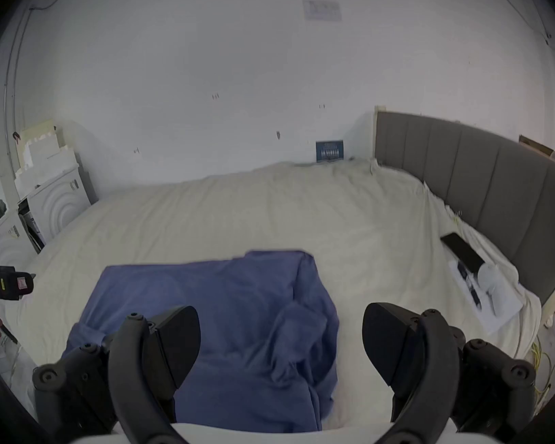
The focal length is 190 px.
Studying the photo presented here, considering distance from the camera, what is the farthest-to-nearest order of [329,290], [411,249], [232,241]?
[232,241] > [411,249] > [329,290]

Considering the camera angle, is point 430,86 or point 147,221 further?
point 430,86

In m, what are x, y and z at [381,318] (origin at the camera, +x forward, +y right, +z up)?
(0.083, 0.053, -0.051)

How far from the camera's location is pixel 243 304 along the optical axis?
343 millimetres

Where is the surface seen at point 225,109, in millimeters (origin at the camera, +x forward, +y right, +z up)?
(981, -307, 652)

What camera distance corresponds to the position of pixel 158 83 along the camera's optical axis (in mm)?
843

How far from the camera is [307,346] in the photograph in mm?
254

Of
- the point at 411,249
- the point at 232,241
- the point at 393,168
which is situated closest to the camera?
the point at 411,249

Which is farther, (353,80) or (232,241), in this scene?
(353,80)

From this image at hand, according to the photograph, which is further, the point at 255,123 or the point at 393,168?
the point at 255,123

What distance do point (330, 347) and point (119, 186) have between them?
1685 millimetres

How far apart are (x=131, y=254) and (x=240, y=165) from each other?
835mm

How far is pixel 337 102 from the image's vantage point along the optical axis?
0.97 m

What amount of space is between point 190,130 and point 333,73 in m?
0.92

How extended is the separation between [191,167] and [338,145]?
95.0 cm

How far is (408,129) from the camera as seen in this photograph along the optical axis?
661 millimetres

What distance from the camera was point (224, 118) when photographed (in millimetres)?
1009

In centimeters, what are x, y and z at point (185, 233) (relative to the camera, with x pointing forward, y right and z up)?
(58.3, -29.7, -3.7)

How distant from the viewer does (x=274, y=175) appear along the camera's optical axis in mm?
945

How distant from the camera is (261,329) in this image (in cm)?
29.9

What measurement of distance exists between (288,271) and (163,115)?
1212 millimetres

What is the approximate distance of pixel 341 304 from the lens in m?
0.33

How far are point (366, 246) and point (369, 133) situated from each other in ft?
3.15
